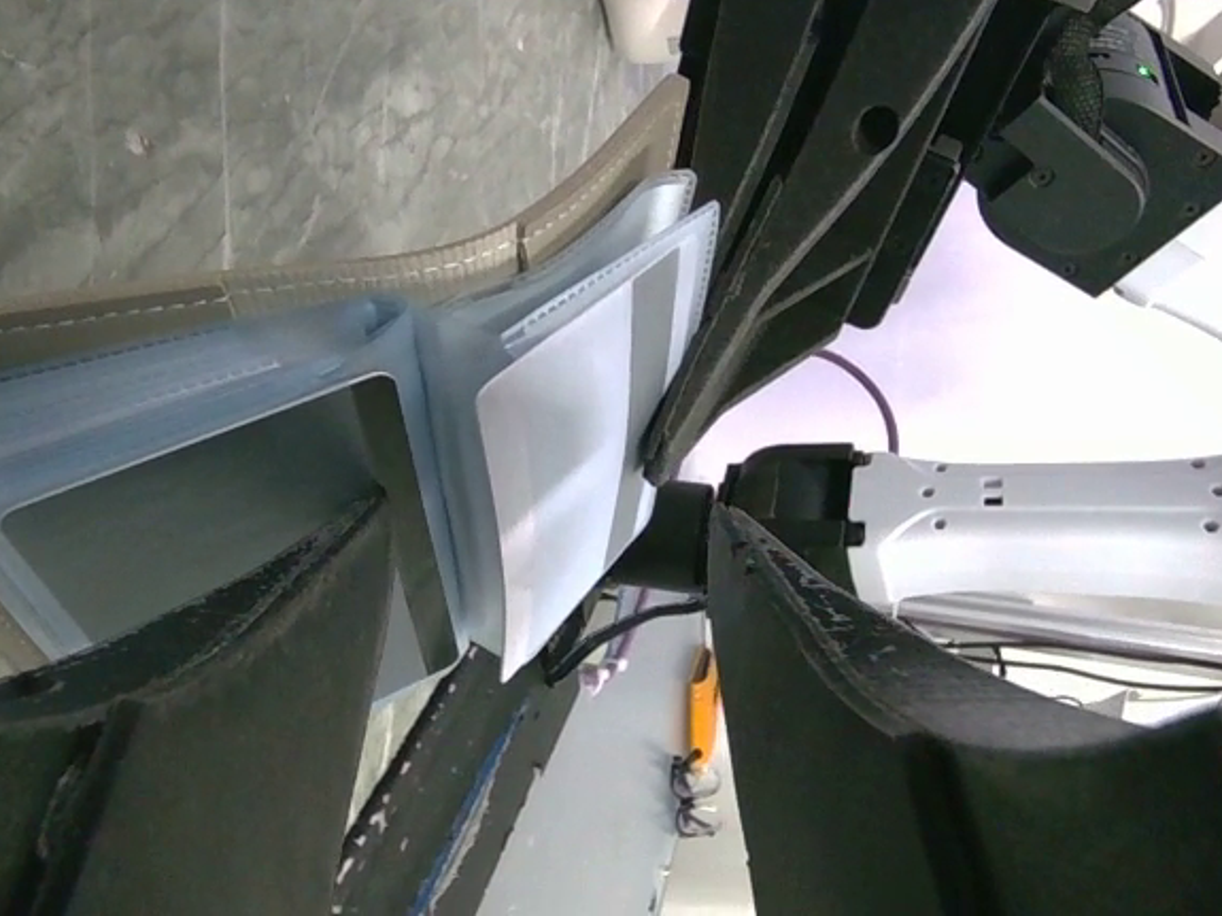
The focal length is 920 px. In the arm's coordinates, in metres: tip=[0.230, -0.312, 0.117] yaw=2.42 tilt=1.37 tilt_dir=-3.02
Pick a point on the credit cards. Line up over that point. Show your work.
Credit cards: pixel (564, 453)
Going straight down, the gripper lands at: (470, 513)
Error right in the image ≈ 0.008 m
Error up in the image ≈ 0.009 m
Image right, in the arm's axes = (cos(yaw), sin(yaw)) = (cos(2.42), sin(2.42)) = (-0.751, 0.661)
Image up, in the arm's axes = (-sin(yaw), cos(yaw)) = (-0.661, -0.751)
Move = error right · image right + error up · image up = 0.008 · (-0.751, 0.661) + 0.009 · (-0.661, -0.751) = (-0.012, -0.001) m
Target = tip + move = (0.230, -0.312) + (-0.012, -0.001) = (0.218, -0.313) m
Distance to move = √((-0.012)² + (-0.001)²) = 0.012 m
Lined up before the move (within 0.02 m)? 0.012 < 0.02, so yes
